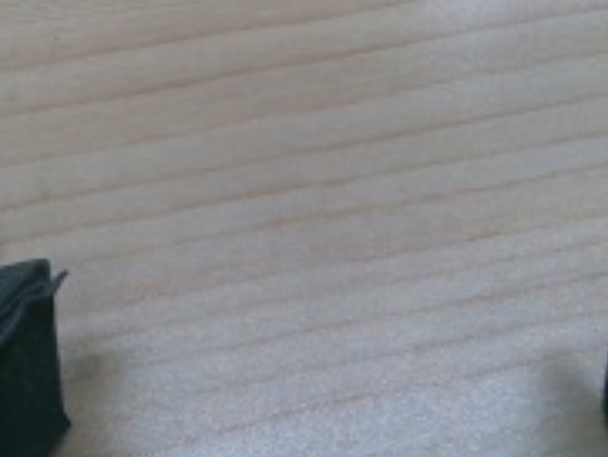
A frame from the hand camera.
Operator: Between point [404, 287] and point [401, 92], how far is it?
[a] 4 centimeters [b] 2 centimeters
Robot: a
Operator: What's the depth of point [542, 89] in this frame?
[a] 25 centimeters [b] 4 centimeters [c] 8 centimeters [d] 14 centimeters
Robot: d
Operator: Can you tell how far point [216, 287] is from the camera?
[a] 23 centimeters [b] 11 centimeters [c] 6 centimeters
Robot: b
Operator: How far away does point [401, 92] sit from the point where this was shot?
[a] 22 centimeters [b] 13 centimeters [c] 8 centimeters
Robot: b
